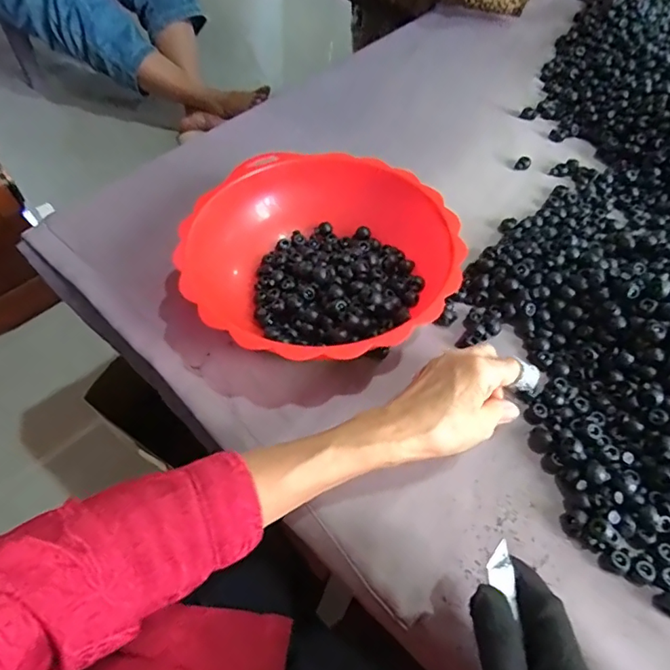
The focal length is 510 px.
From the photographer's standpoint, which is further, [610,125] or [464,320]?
[610,125]

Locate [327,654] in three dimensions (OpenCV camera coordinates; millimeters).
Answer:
(-6, 259, 410)

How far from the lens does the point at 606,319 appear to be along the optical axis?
43.9cm

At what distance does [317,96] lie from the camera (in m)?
0.731

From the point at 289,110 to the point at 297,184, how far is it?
0.247 meters

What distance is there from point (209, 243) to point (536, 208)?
366 millimetres

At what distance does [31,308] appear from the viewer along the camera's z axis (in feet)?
3.879

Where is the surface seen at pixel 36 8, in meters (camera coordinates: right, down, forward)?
(-0.887, -0.971, 1.505)

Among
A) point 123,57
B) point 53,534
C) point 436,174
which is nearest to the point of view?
point 53,534

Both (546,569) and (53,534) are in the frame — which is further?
(546,569)

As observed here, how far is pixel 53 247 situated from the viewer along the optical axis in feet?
1.734

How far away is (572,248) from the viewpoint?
488 millimetres

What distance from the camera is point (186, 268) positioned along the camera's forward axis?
431mm

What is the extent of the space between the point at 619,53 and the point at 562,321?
495 mm

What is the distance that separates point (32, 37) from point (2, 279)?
113.9 centimetres

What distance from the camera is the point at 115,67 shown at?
1.529m

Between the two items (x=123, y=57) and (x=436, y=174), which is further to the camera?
(x=123, y=57)

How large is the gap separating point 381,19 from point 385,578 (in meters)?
1.055

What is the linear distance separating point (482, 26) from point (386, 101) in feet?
0.925

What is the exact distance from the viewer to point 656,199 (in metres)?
0.562

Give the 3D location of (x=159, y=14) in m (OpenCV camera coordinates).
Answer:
(-0.514, -0.936, 1.477)

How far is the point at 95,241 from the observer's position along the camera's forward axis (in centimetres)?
54.3

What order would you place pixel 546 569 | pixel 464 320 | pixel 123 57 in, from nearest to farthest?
pixel 546 569 → pixel 464 320 → pixel 123 57
